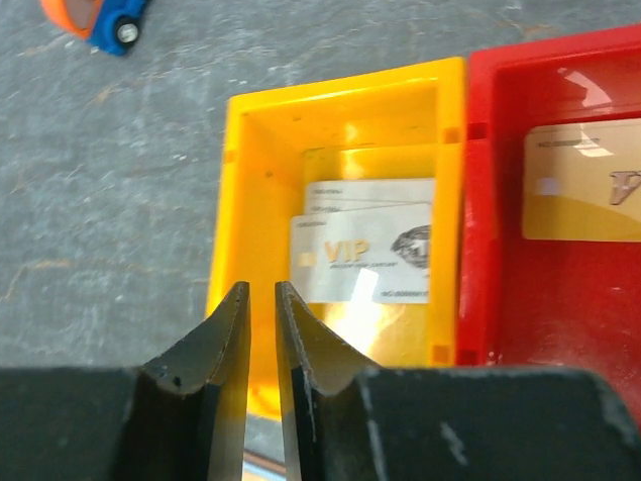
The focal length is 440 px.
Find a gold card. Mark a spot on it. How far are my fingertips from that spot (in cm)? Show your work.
Where the fingertips would meet: at (262, 290), depth: about 14.9 cm
Gold card: at (608, 178), depth: about 19.9 cm
Ahead = object depth - fingertip depth = 19.9 - 14.9 = 5.0 cm
Right of the fingertips: about 15.8 cm
Down from the fingertips: about -4.6 cm
Total distance = sqrt(ahead^2 + right^2 + down^2) = sqrt(5.0^2 + 15.8^2 + (-4.6)^2) = 17.2 cm
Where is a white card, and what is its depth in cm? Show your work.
Pixel: (360, 257)
Edges: (361, 210), (361, 300)
Size in the image = 300 - 210 = 90 px
Physical size: about 5.2 cm
Distance = focal length * physical size / size in the image = 440 * 5.2 / 90 = 25.4 cm
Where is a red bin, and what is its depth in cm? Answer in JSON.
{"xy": [487, 198], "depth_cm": 16.8}
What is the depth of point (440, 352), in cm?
16.7
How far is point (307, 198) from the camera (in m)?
0.273
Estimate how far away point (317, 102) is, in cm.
21.4
